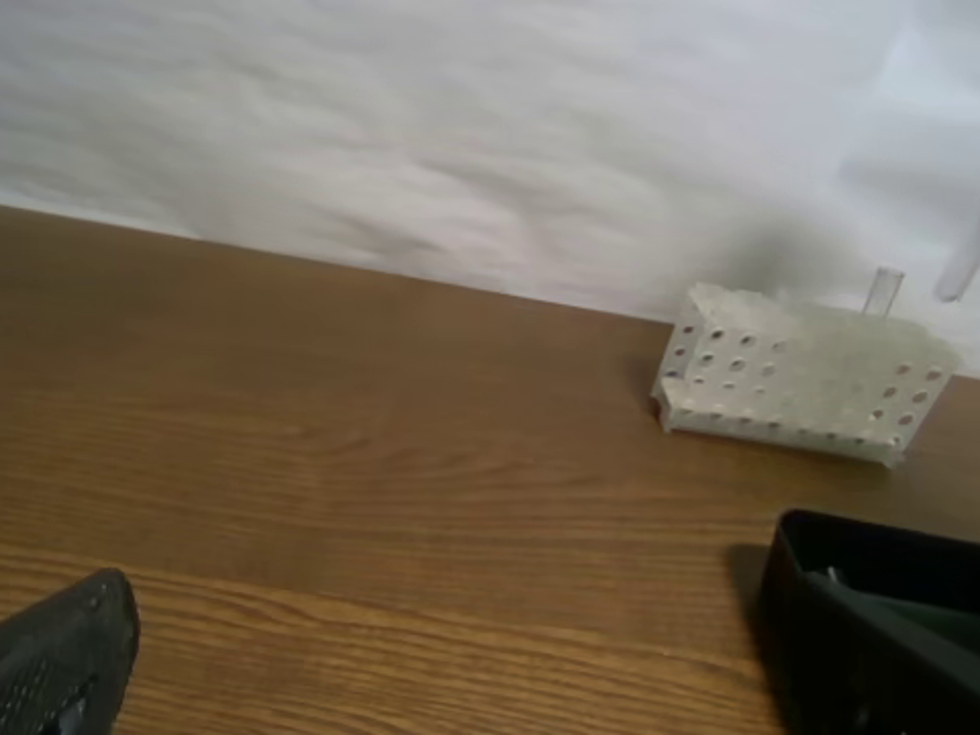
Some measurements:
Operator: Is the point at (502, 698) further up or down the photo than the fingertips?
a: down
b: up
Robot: a
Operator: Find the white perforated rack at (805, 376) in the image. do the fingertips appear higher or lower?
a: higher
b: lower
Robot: b
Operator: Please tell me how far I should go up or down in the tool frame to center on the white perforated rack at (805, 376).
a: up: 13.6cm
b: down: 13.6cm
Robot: b
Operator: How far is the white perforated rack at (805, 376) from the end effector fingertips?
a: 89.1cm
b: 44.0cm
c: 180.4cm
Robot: b
